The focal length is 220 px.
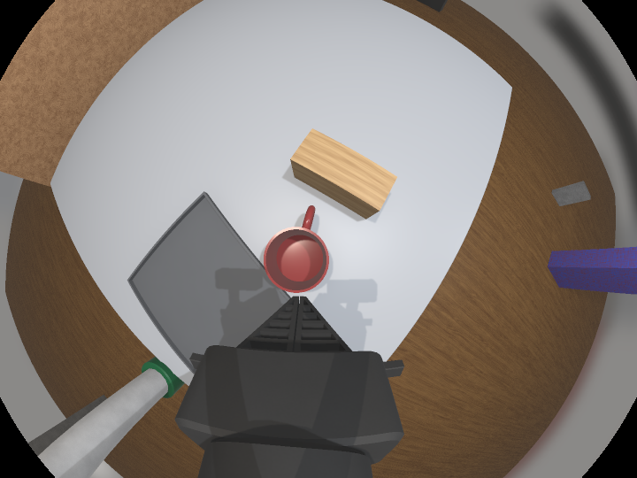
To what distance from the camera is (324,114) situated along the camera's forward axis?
0.366 meters

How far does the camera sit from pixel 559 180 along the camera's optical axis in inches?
48.95

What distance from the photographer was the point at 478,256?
115.3 centimetres

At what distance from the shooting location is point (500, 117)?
1.268 ft

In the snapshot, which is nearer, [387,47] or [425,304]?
[425,304]

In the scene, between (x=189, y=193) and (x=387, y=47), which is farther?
(x=387, y=47)

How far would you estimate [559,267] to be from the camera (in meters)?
1.033

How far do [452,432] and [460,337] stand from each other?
0.959 meters

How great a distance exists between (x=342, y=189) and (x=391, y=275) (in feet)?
0.549

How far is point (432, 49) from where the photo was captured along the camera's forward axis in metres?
0.394

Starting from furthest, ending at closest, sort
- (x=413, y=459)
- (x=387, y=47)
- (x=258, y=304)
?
(x=413, y=459) → (x=387, y=47) → (x=258, y=304)

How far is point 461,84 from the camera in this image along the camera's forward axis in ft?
1.271

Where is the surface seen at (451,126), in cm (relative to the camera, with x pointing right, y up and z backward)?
(28.9, 24.4, -37.5)

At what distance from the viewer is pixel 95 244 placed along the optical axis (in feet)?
1.098

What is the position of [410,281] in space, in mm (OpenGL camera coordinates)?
(157, -72, -352)

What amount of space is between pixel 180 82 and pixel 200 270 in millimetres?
449

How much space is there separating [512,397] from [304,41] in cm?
277.9
